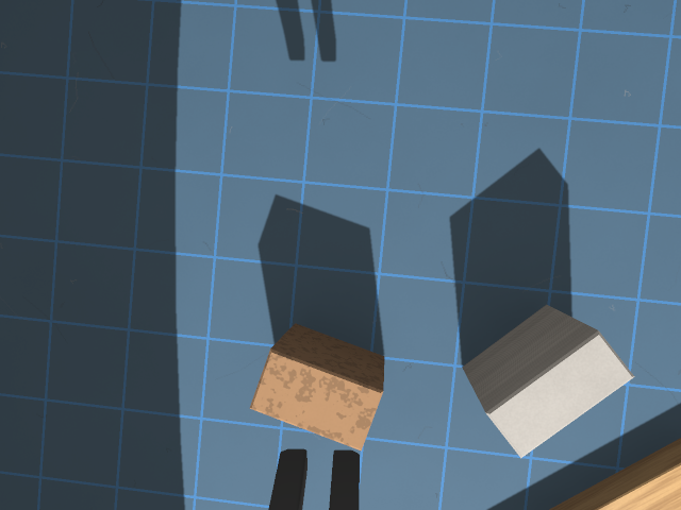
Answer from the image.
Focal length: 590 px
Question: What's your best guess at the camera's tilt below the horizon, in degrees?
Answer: 85

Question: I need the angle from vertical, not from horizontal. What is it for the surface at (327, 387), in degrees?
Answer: 90

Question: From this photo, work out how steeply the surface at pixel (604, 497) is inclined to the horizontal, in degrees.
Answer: 89

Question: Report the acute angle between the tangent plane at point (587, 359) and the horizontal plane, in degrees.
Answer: 0

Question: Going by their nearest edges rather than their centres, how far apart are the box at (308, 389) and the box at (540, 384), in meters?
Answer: 0.031

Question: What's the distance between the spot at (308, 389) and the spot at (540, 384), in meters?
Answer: 0.072

